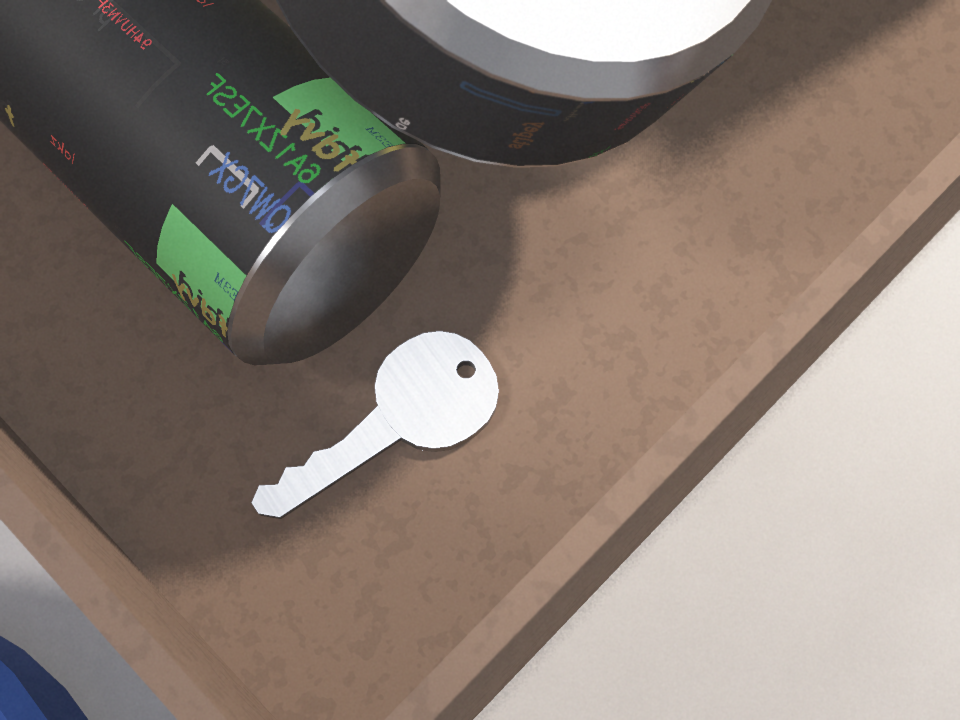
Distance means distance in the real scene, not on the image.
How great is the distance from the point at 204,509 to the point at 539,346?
0.246 feet

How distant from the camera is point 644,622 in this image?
9.14 inches

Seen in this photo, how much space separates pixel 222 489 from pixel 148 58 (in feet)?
0.27

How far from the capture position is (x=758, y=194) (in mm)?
262

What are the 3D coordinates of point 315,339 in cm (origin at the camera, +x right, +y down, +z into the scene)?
(-3.2, -0.4, 23.4)

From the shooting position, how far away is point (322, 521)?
0.773ft

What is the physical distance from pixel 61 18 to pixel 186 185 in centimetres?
4.1

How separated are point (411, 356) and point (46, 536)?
0.10 m

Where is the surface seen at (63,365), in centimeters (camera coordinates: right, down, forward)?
(-8.6, 0.1, 24.7)

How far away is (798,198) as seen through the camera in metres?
0.26

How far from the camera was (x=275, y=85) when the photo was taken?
211 mm

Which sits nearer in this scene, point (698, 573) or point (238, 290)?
point (238, 290)

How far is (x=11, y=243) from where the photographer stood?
25.7 centimetres

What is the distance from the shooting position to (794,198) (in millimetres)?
261

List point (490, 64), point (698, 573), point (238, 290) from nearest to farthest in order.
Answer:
1. point (490, 64)
2. point (238, 290)
3. point (698, 573)

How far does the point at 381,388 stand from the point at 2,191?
96 mm

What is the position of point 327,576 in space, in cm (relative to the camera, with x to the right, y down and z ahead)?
(-2.9, 4.2, 23.2)

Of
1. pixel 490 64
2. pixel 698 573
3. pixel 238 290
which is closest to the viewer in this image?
pixel 490 64

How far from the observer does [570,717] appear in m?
0.23

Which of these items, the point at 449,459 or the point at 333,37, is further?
the point at 449,459

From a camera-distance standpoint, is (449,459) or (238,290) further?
(449,459)

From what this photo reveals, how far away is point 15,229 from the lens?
25.8cm

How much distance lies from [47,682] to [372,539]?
2.51 inches
